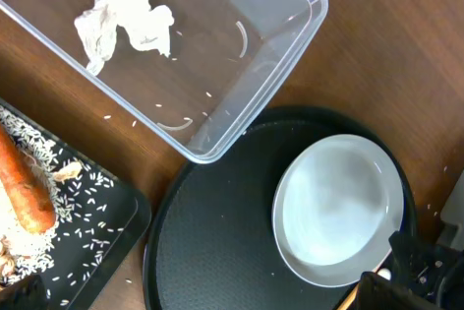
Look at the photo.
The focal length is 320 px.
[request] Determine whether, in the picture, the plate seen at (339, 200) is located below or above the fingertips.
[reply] Above
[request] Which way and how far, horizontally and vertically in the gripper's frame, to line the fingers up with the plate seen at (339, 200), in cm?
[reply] Right 17.1 cm; down 13.0 cm
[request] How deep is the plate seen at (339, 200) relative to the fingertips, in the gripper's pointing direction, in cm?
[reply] 27.8 cm
